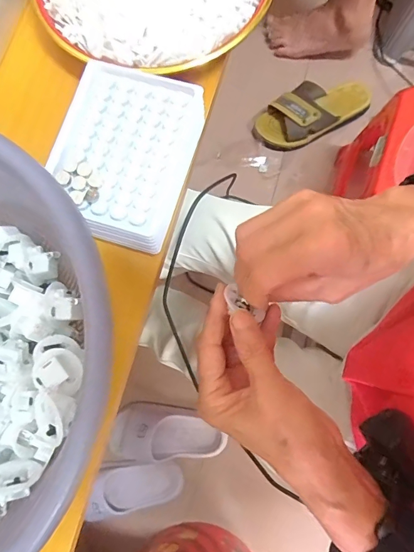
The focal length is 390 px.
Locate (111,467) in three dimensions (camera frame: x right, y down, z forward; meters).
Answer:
(-0.178, 0.355, 0.724)

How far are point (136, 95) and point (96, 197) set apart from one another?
0.09 meters

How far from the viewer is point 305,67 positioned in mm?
937

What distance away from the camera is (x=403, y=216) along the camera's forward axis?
9.62 inches

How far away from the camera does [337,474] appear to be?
224 millimetres

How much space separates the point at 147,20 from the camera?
34.3 cm

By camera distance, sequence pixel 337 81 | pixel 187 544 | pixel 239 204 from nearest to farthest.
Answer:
1. pixel 239 204
2. pixel 187 544
3. pixel 337 81

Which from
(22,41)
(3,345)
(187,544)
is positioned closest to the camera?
(3,345)

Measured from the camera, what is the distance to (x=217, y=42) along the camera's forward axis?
0.34m

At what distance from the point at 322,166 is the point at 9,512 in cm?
83.7

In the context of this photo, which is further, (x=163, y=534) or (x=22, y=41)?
(x=163, y=534)

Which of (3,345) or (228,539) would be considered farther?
(228,539)

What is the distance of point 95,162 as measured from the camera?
0.991ft

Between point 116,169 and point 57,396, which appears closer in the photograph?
point 57,396

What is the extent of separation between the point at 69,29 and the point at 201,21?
11.7cm

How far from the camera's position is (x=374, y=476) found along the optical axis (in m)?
0.25

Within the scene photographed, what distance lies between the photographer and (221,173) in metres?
0.88

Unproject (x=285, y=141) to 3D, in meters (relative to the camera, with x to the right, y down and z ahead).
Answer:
(0.173, -0.298, 0.862)

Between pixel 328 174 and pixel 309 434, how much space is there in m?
0.75

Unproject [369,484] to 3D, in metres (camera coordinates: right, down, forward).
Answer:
(0.101, 0.130, 0.244)

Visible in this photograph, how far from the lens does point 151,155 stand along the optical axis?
12.06 inches

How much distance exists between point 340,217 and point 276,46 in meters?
0.88

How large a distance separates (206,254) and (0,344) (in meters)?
0.28
